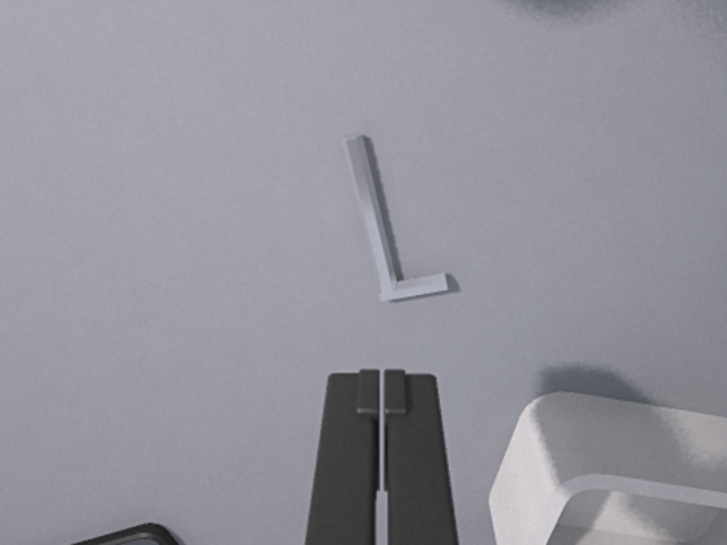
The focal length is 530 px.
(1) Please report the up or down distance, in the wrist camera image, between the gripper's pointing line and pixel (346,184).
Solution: Moving 0.028 m up aligns it.
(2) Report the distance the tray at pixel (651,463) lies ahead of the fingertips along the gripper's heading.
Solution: The tray: 0.052 m.
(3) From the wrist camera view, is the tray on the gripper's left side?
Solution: no
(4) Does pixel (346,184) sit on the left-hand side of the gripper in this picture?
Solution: yes
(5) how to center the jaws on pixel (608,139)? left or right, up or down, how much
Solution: 0.081 m right and 0.046 m up, then it's aligned.
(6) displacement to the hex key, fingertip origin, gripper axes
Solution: About 0.002 m left, 0.013 m up and 0.078 m forward.
